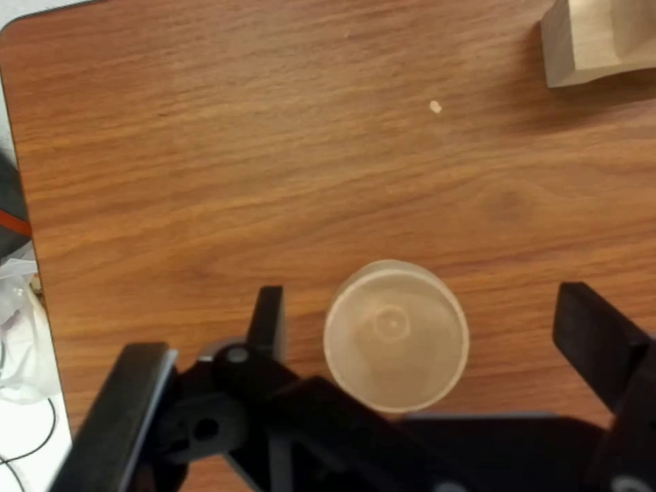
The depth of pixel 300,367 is 22.6 cm.
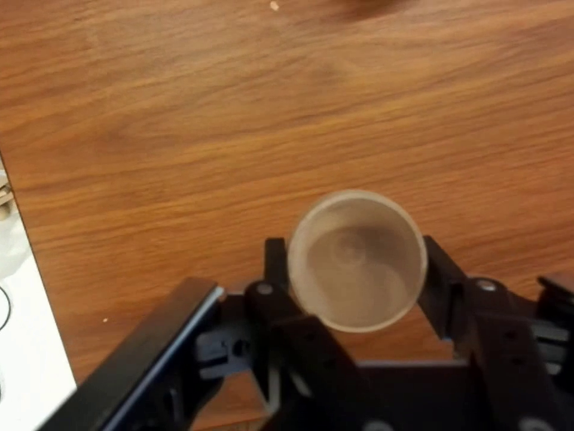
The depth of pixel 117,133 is 27.7 cm.
